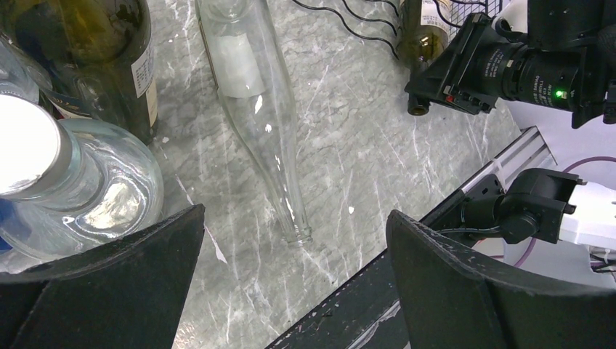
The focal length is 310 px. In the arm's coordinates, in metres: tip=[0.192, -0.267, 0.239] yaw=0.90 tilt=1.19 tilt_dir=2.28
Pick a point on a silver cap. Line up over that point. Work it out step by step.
Silver cap: pixel (35, 139)
Spot straight below the gripper: (214, 239)
Offset right in the image ≈ -0.099 m
Offset up in the image ≈ 0.015 m
Image right, in the arm's axes = (cos(yaw), sin(yaw)) = (cos(0.90), sin(0.90)) = (0.622, 0.783)
Image up, in the arm's axes = (-sin(yaw), cos(yaw)) = (-0.783, 0.622)
Move = offset right × image right + offset up × image up = -0.099 × (0.622, 0.783) + 0.015 × (-0.783, 0.622) = (-0.073, -0.068) m
Goal = tip + move = (0.192, -0.267) + (-0.073, -0.068) = (0.119, -0.335) m
Distance to move = √((-0.073)² + (-0.068)²) = 0.100 m
Lined up to begin with (within 0.02 m)? 0.100 ≥ 0.02, so no
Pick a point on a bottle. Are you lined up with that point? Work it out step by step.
Bottle: pixel (245, 54)
Spot straight below the gripper: (214, 239)
Offset right in the image ≈ 0.010 m
Offset up in the image ≈ 0.213 m
Image right, in the arm's axes = (cos(yaw), sin(yaw)) = (cos(0.90), sin(0.90)) = (0.622, 0.783)
Image up, in the arm's axes = (-sin(yaw), cos(yaw)) = (-0.783, 0.622)
Move = offset right × image right + offset up × image up = 0.010 × (0.622, 0.783) + 0.213 × (-0.783, 0.622) = (-0.161, 0.140) m
Goal = tip + move = (0.192, -0.267) + (-0.161, 0.140) = (0.031, -0.127) m
Distance to move = √((-0.161)² + 0.140²) = 0.213 m
Lined up (within 0.02 m)? 0.213 ≥ 0.02, so no
